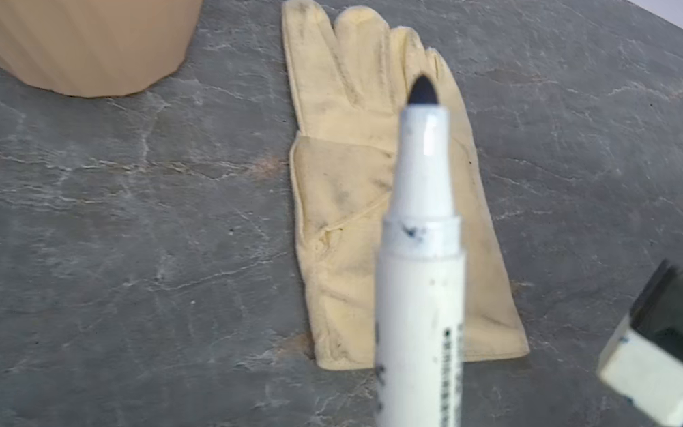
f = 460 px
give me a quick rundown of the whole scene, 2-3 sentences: An uncapped white marker with a dark tip points upward in the foreground, in front of a cream work glove lying on a dark grey, stone-look surface. Part of a tan, ribbed object shows at the top left. A blurry white and black object is cut off at the right edge.
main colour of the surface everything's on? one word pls Grey
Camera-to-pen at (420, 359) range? 6.0 centimetres
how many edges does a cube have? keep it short 12 edges
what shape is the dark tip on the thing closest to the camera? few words Rounded cone
